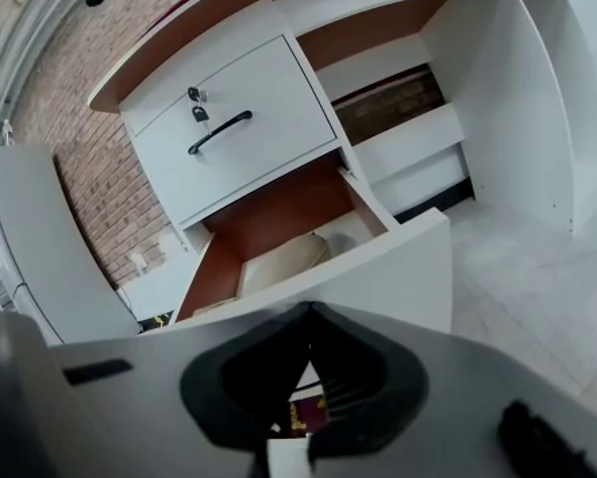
Q: Estimate, in the real 3D scene, the distance from the surface at (130, 286) to the surface at (153, 176).
1: 1.322 m
2: 0.673 m
3: 1.852 m
4: 0.943 m
A: 1
Q: the surface at (231, 33) or the surface at (153, 176) nearer to camera
1: the surface at (153, 176)
2: the surface at (231, 33)
A: 2
Q: Can you tell if the surface at (130, 286) is more than 0.8 m away from the camera?
1: No
2: Yes
A: 2
Q: Estimate depth: the surface at (124, 205).
1: 2.109 m
2: 0.965 m
A: 2
Q: Which of the surface at (192, 170) and the surface at (332, 114) is at the greater distance from the camera?
1: the surface at (192, 170)
2: the surface at (332, 114)
A: 1
Q: Looking at this photo, what's the depth of the surface at (345, 24)?
1: 0.290 m
2: 0.133 m
A: 1
Q: How long would a straight line from the surface at (332, 114) to the surface at (231, 33) be?
1: 0.300 m
2: 0.204 m
A: 2
Q: How far is the surface at (124, 205) to the surface at (345, 24)?
1: 1.322 m
2: 0.935 m
3: 1.868 m
A: 1
